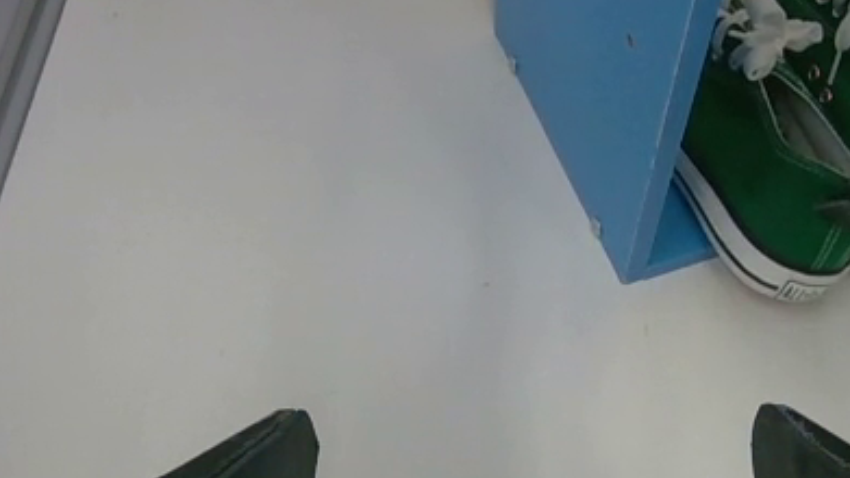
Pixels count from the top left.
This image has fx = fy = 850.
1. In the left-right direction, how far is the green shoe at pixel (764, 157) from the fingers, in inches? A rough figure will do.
right by 4 inches
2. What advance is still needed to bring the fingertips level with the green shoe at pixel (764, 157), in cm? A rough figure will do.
24 centimetres
